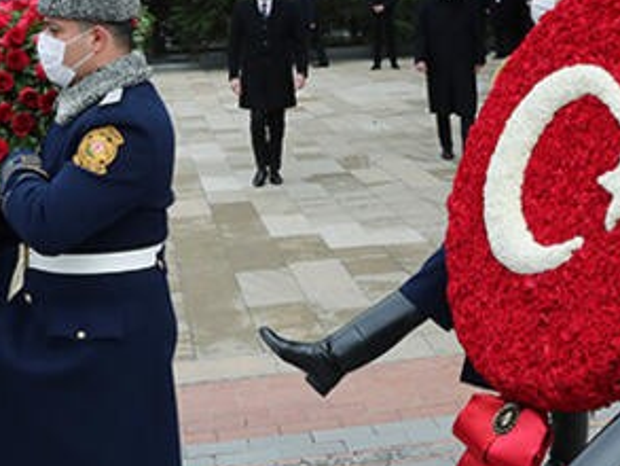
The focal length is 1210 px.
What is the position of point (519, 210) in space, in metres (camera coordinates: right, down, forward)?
(0.64, -0.07, 3.67)

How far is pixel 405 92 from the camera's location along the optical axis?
60.9 feet

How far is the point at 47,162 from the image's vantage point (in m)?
3.29

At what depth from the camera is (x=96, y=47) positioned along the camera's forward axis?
326 cm

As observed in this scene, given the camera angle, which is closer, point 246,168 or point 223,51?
point 246,168

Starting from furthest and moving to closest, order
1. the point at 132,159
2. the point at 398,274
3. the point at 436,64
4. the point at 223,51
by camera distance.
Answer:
the point at 223,51 > the point at 436,64 > the point at 398,274 > the point at 132,159

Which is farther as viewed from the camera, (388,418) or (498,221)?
(388,418)

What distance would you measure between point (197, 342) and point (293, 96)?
14.9 feet

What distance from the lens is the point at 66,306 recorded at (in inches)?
130

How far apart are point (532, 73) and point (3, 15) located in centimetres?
164

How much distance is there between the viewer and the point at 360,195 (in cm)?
1052

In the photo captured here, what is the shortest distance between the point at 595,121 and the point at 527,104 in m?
0.28

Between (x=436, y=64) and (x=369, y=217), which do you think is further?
(x=436, y=64)

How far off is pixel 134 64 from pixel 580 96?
132 centimetres

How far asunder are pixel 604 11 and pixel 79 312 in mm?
1763

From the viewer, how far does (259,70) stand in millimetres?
10709

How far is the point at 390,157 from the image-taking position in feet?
40.8

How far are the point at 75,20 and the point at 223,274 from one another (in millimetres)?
4986

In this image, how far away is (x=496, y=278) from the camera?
3666 millimetres

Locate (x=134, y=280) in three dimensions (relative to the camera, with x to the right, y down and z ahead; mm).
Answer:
(-475, 129, 3299)

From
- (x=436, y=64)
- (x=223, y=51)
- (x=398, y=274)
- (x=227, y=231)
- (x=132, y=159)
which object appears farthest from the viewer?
(x=223, y=51)

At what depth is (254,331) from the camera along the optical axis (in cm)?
688

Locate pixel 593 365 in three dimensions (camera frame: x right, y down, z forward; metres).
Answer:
(0.77, 0.36, 3.28)
